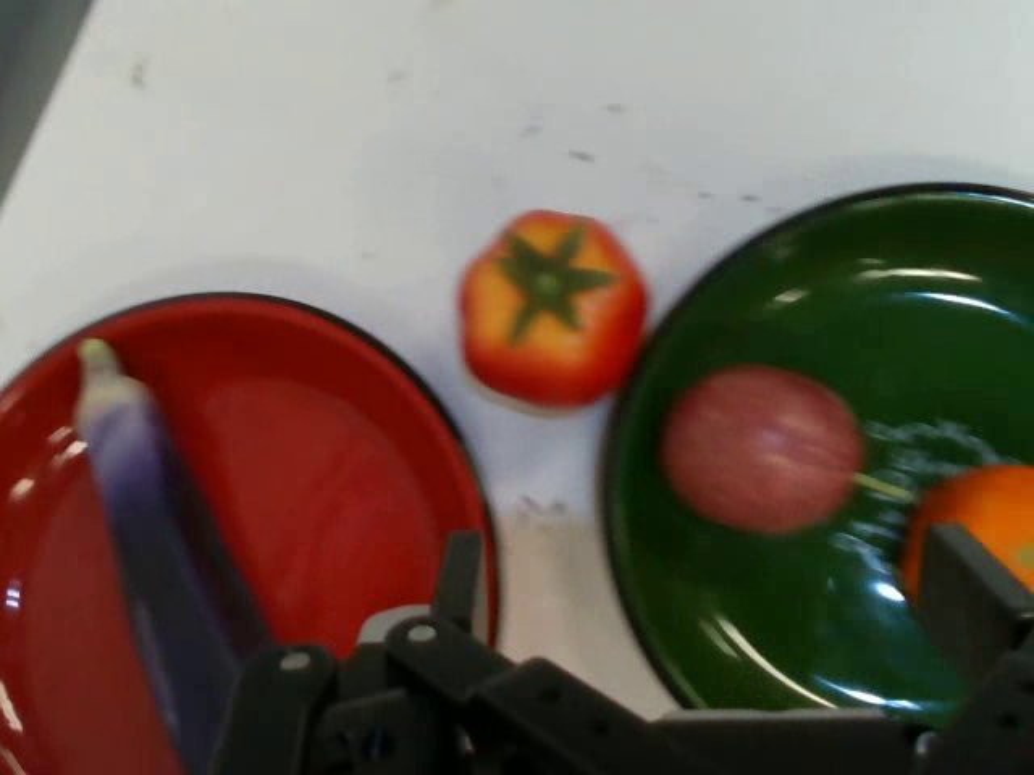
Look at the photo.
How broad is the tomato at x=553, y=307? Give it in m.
It's about 0.068 meters across.
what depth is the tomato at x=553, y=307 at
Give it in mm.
The camera is 345 millimeters from the tomato at x=553, y=307.
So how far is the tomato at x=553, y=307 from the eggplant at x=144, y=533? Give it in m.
~0.180 meters
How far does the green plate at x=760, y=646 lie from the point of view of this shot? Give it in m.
0.364 meters from the camera.
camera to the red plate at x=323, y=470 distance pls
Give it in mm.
About 406 millimeters from the camera.
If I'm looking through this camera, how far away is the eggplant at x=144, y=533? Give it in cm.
The depth is 37.7 centimeters.
